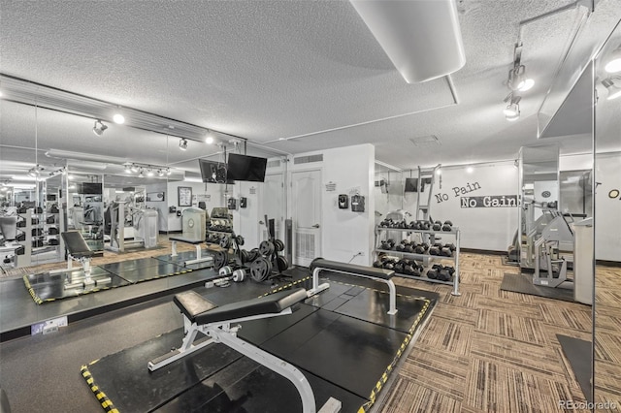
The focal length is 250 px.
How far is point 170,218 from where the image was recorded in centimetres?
479

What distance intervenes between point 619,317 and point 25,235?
6.93m

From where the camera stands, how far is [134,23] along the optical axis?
1710mm

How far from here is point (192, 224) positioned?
5.13 m

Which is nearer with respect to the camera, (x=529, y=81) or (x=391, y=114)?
(x=529, y=81)

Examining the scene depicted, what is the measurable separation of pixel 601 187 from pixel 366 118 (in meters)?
5.76

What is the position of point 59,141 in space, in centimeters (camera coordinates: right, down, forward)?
(-381, -99, 376)

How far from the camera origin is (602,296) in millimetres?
2379

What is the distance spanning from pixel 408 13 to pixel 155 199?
4630 millimetres

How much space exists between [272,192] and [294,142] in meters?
1.53

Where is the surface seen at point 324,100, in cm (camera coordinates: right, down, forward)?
(17, -131, 304)

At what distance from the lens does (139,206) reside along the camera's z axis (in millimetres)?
4266

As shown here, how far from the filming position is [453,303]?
3717 millimetres

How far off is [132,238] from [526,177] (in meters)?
8.00

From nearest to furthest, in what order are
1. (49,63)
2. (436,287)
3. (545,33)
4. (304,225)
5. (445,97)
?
(545,33) < (49,63) < (445,97) < (436,287) < (304,225)

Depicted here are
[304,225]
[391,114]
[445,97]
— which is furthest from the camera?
[304,225]

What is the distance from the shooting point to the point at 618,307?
2.77 m

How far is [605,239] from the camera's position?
327 centimetres

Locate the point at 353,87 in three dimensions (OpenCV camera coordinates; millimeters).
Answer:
(474, -1304, 2715)

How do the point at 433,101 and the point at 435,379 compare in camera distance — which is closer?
the point at 435,379

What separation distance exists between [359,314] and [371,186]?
2654 millimetres

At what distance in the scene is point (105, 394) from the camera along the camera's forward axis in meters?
1.87

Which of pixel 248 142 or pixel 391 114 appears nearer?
pixel 391 114
